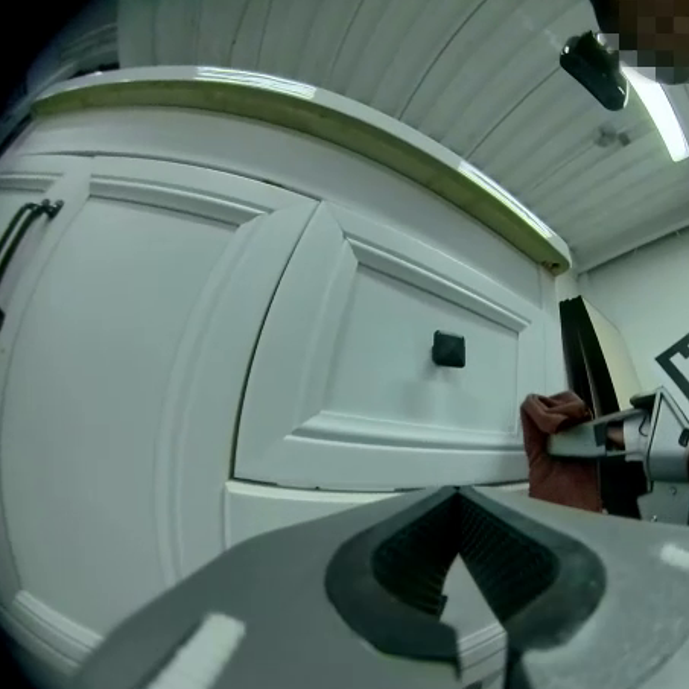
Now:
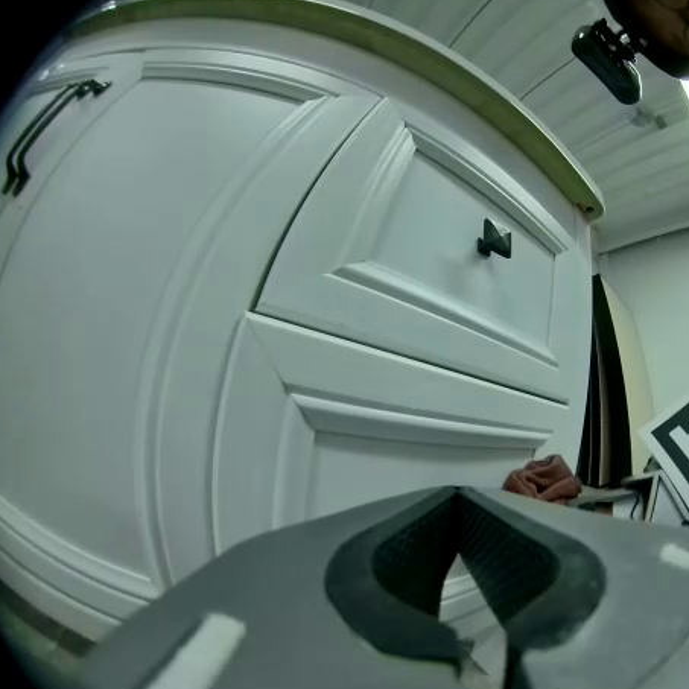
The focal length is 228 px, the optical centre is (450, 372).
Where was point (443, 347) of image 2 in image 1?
[405, 475]
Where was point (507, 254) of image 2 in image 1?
[461, 364]
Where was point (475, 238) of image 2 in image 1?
[428, 348]
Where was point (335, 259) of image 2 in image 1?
[291, 420]
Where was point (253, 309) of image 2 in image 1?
[232, 477]
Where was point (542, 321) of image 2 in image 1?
[508, 409]
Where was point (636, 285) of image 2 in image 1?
[617, 300]
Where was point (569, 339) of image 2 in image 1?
hidden
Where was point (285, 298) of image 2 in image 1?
[256, 467]
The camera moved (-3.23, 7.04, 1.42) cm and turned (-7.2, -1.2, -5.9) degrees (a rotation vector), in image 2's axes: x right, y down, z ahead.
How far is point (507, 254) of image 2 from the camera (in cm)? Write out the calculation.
Same point in image 1: (461, 364)
Lens distortion: too large to triangulate
Depth by eye: about 18.0 cm
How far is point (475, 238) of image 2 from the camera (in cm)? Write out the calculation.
Same point in image 1: (428, 348)
Lens distortion: too large to triangulate
Depth by eye: about 18.7 cm
